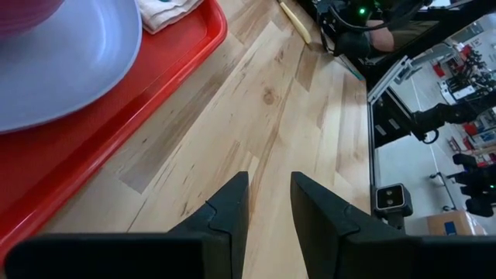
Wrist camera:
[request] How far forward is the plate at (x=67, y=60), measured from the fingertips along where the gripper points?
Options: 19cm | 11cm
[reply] 11cm
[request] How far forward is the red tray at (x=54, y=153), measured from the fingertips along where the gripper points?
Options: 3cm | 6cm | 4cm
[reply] 6cm
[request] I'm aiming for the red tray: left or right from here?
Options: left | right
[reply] left
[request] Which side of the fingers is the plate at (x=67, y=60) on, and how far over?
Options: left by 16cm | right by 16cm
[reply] left by 16cm
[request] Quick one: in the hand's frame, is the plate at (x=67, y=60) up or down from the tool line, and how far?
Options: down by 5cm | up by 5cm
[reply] up by 5cm
